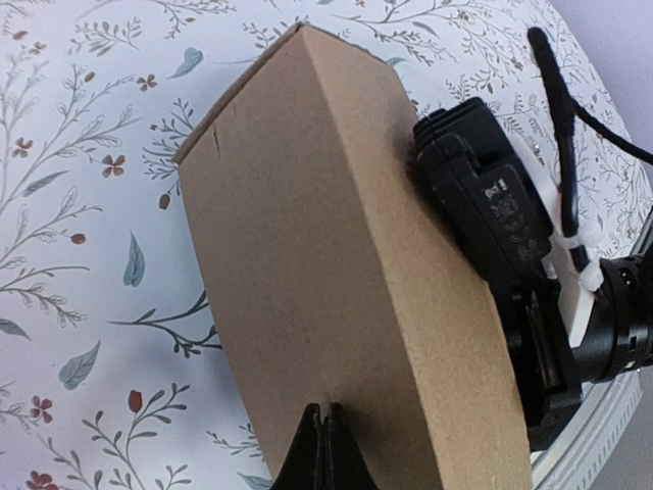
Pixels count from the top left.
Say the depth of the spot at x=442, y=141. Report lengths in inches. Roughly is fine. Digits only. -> 4
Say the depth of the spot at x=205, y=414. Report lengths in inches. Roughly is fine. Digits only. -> 6
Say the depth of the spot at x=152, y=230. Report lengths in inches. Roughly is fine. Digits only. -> 6
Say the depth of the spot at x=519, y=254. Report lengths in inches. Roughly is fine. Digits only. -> 4
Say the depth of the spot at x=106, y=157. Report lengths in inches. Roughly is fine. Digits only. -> 6
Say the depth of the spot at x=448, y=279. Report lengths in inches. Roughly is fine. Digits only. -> 4
